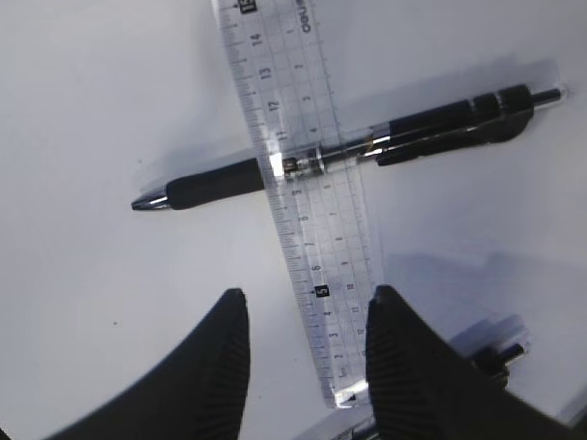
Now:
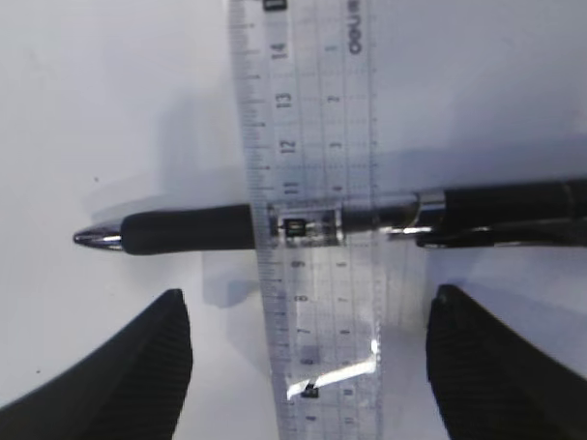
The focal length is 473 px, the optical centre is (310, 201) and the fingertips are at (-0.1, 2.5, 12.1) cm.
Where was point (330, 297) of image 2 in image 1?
[324, 213]
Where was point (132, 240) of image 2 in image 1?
[175, 196]
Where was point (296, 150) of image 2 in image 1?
[280, 107]
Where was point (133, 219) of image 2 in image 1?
[173, 183]
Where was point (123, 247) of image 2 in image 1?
[169, 204]
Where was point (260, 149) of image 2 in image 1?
[255, 111]
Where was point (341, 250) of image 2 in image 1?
[325, 177]
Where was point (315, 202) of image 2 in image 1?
[300, 144]
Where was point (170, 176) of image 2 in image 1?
[191, 148]
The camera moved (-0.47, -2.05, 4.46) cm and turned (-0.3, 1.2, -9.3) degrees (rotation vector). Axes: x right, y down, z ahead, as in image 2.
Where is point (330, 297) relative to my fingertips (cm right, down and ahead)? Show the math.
In image 1: (324, 213)
Lens distortion: small
Corrected for the turn = (324, 213) rotated by (0.3, -1.2, 9.3) degrees = (312, 212)
Parallax in y = 212 − 297 = -85 px
Pixels from centre = 212 − 201 = 11 px
Depth = (focal length × move down − pixels from centre × move ahead) ÷ parallax = (473 × (-2.05) − 11 × 4.46) ÷ (-85) = (-969.65 − 49.06) ÷ (-85) = -1018.71 ÷ (-85) = 12.0 cm
Right of the camera = (x − centre x) × depth ÷ focal length = (330 − 310) × 12.0 ÷ 473 = 0.5 cm
Down from the camera = (y − centre y) × depth ÷ focal length = (297 − 201) × 12.0 ÷ 473 = 2.4 cm
From the fingertips = (right, down, depth) − fingertips = (0.5, 2.4, 12.0) − (-0.1, 2.5, 12.1) = (0.6, -0.1, -0.1) cm
Between the fingers? yes
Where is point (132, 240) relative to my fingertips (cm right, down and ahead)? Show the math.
In image 1: (175, 196)
Lens distortion: small
Corrected for the turn = (175, 196) rotated by (0.3, -1.2, 9.3) degrees = (167, 171)
Parallax in y = 171 − 240 = -69 px
Pixels from centre = 171 − 201 = -30 px
Depth = (focal length × move down − pixels from centre × move ahead) ÷ parallax = (473 × (-2.05) − (-30) × 4.46) ÷ (-69) = (-969.65 − (-133.8)) ÷ (-69) = -835.85 ÷ (-69) = 12.1 cm
Right of the camera = (x − centre x) × depth ÷ focal length = (132 − 310) × 12.1 ÷ 473 = -4.6 cm
Down from the camera = (y − centre y) × depth ÷ focal length = (240 − 201) × 12.1 ÷ 473 = 1.0 cm
From the fingertips = (right, down, depth) − fingertips = (-4.6, 1.0, 12.1) − (-0.1, 2.5, 12.1) = (-4.5, -1.5, 0.0) cm
Between the fingers? maybe
